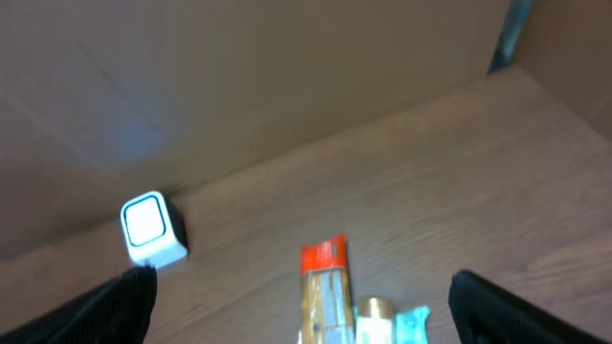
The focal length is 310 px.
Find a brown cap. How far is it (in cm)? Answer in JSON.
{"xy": [375, 307], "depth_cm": 40.1}
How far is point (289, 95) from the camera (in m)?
0.576
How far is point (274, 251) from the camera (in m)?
0.567
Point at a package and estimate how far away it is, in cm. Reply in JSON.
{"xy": [328, 324], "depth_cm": 42.6}
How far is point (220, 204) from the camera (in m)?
0.656
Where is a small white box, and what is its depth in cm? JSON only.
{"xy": [151, 225], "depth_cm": 57.5}
